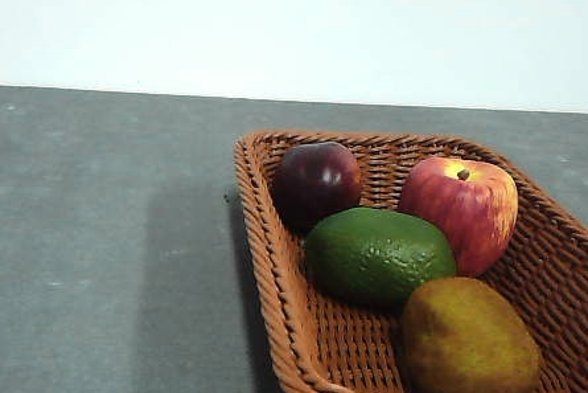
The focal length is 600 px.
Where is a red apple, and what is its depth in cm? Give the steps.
Location: (468, 197)
Edges: (424, 159), (505, 248)
Apparent span = √((505 - 424)² + (248 - 159)²) = 120 px
Physical span ≈ 7.3 cm
Depth = focal length × physical span / apparent span = 600 × 7.3 / 120 = 36.5 cm
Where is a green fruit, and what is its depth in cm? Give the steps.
Location: (367, 257)
Edges: (305, 257), (453, 257)
Apparent span = 453 - 305 = 148 px
Physical span ≈ 8.3 cm
Depth = focal length × physical span / apparent span = 600 × 8.3 / 148 = 33.6 cm
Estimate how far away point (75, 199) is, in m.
0.465
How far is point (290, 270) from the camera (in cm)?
31.5
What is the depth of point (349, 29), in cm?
69.3
